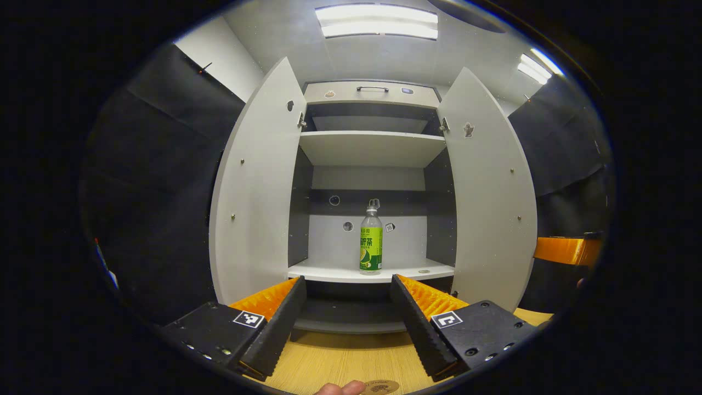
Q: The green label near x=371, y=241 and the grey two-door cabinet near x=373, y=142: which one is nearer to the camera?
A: the green label
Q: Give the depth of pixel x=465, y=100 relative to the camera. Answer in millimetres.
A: ~324 millimetres
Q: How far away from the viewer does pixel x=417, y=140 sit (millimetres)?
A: ~483 millimetres
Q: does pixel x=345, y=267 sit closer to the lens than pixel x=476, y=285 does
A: no
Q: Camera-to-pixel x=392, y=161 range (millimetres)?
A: ~654 millimetres
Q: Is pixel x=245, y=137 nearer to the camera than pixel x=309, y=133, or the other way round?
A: pixel x=245, y=137
